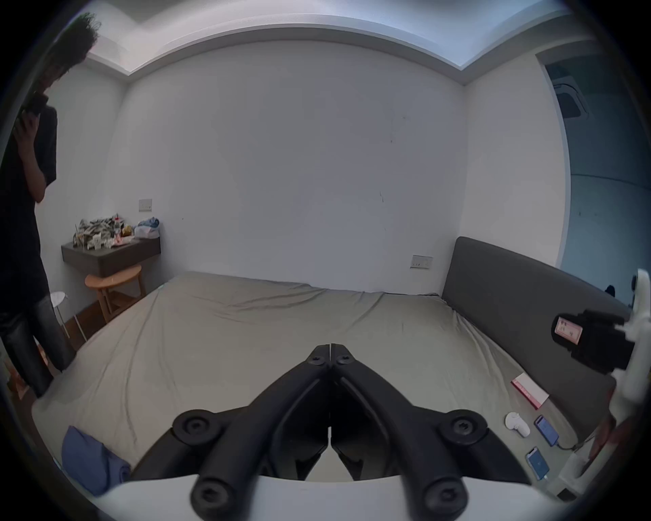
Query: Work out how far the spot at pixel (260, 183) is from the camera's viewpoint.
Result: 109.1cm
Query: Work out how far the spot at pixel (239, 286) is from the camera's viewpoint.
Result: 112.2cm
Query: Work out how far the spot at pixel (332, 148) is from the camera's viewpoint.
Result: 105.3cm
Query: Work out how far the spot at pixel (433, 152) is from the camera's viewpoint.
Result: 106.7cm
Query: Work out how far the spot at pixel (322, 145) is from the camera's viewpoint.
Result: 104.4cm
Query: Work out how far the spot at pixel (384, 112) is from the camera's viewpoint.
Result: 98.3cm
